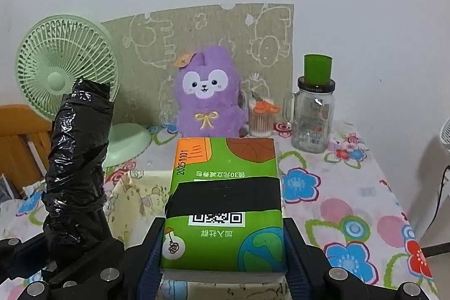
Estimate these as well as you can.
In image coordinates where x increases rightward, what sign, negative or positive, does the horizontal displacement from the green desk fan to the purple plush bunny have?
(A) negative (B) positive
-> (B) positive
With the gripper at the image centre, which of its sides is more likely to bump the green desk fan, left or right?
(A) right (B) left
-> (B) left
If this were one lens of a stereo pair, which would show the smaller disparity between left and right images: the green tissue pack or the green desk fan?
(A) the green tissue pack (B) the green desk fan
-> (B) the green desk fan
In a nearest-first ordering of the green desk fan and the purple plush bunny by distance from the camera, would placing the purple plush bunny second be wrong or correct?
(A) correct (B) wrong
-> (A) correct
